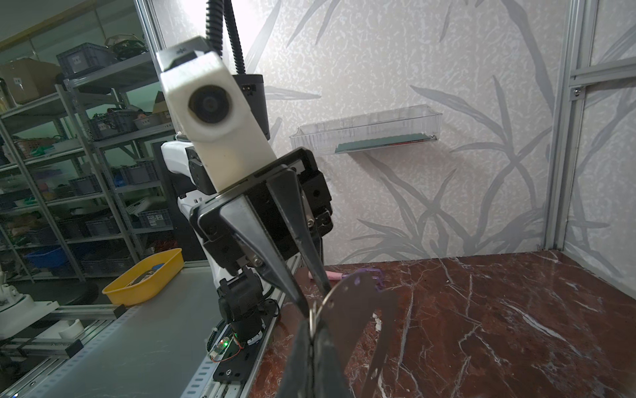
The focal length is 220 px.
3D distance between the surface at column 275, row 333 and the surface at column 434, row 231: 53.0 centimetres.
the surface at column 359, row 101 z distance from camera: 62.3 centimetres.
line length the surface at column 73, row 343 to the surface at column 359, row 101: 94.9 centimetres.
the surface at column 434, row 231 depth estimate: 68.7 centimetres.
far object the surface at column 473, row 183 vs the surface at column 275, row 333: The surface at column 473, row 183.
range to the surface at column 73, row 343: 56.6 centimetres.
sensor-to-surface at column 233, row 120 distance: 12.8 centimetres.
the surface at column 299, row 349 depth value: 7.4 centimetres.
